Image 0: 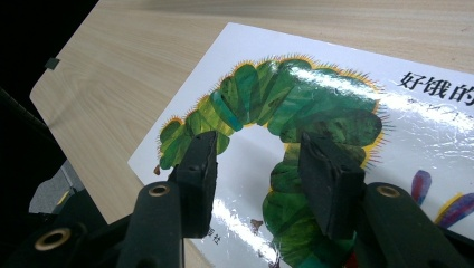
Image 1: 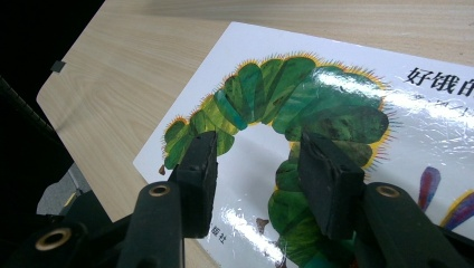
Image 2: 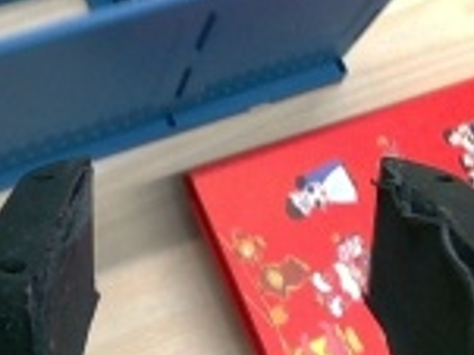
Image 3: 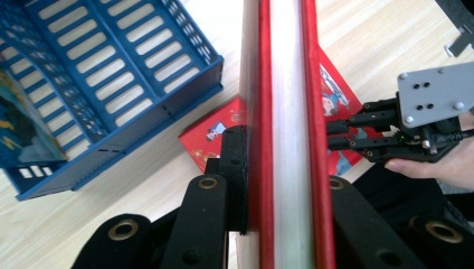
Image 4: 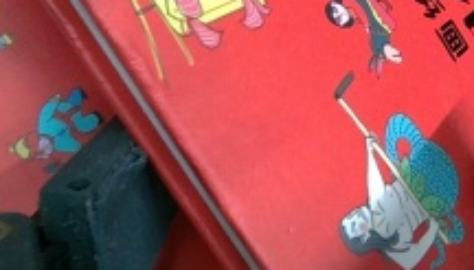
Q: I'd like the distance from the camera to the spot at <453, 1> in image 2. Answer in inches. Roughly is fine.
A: 13 inches
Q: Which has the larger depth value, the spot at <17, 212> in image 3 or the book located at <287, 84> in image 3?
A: The spot at <17, 212> in image 3
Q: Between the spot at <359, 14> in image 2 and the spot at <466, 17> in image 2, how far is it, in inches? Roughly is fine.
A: 4 inches
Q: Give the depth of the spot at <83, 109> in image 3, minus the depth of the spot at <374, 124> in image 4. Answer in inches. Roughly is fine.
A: 8 inches
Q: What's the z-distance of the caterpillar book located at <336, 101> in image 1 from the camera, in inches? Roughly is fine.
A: 5 inches
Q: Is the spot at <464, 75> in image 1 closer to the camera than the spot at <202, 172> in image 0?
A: No
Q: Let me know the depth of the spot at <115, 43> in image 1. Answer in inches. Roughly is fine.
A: 12 inches
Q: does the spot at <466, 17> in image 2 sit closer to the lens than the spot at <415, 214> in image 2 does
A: No
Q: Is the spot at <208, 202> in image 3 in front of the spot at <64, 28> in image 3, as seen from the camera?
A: Yes
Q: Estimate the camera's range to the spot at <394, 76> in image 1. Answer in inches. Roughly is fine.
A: 4 inches
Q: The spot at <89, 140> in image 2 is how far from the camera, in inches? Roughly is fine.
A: 10 inches
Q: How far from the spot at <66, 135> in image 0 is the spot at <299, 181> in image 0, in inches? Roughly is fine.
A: 11 inches
